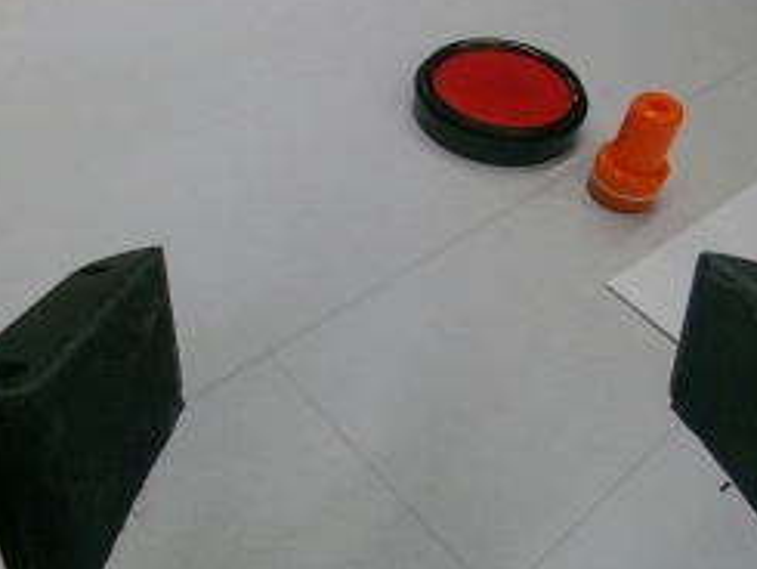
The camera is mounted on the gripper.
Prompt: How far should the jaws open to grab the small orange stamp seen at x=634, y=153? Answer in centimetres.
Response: 2.2 cm

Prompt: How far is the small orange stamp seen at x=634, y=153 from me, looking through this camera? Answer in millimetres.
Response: 226 mm

